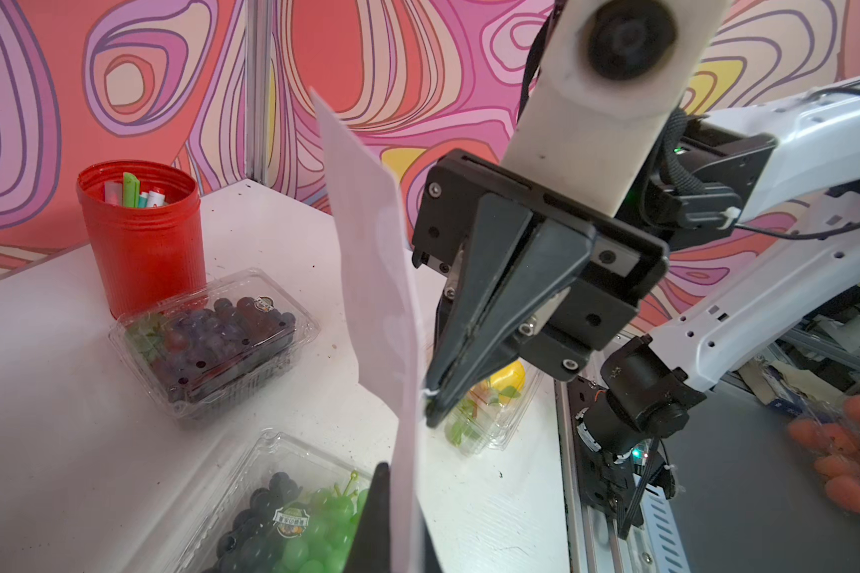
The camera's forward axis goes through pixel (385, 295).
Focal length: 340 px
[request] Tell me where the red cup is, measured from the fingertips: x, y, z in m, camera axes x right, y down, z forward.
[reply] (-0.249, -0.100, 0.247)
